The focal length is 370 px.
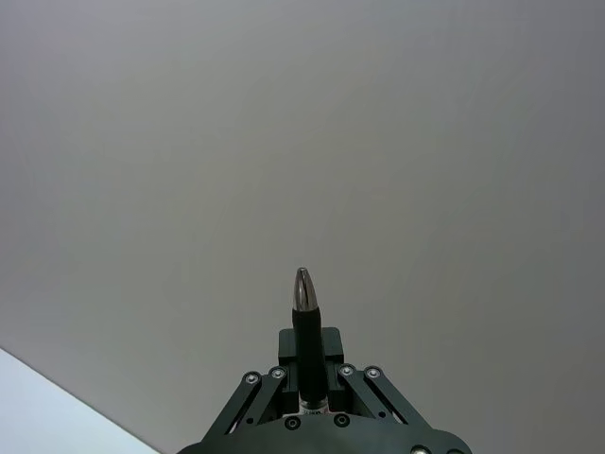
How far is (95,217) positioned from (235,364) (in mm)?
240

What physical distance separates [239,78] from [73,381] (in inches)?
18.77

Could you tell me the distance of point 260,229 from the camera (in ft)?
1.016

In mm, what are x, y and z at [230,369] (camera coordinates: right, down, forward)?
(-67, 135, 352)

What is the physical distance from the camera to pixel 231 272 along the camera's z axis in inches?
12.94

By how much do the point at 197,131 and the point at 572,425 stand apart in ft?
1.146

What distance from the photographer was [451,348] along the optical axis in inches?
10.36

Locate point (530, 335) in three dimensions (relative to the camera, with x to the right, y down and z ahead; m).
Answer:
(0.149, 0.070, 0.239)

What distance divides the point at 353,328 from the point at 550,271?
140 mm

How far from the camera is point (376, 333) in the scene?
0.284 metres

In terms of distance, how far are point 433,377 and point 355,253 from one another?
0.352ft

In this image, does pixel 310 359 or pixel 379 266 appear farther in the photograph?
pixel 379 266

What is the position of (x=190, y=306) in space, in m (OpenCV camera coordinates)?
(-0.107, 0.077, 0.360)

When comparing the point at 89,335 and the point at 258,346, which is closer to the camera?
the point at 258,346

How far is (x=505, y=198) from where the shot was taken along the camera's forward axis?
0.232 m

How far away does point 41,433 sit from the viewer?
455 mm

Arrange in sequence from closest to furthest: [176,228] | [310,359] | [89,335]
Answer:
[310,359] → [176,228] → [89,335]

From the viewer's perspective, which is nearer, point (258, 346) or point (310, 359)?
point (310, 359)

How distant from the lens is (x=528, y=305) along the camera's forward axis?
0.776ft

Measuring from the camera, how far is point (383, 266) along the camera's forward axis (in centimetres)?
27.2

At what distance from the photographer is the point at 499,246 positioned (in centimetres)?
23.8

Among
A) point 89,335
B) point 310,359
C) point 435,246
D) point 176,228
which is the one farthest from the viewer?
point 89,335

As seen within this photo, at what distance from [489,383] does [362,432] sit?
20.6 cm
